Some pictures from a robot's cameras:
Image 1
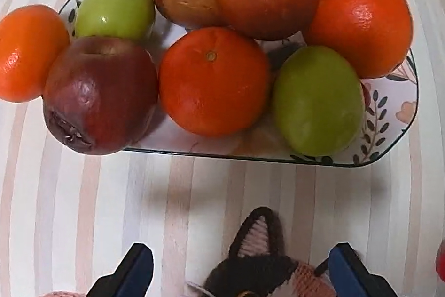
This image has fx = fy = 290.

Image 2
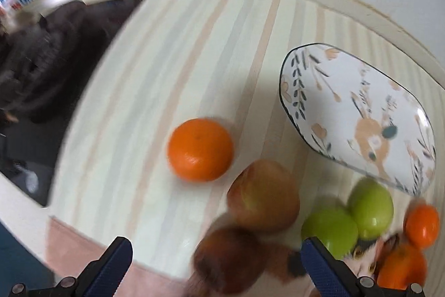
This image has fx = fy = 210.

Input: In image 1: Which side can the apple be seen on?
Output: left
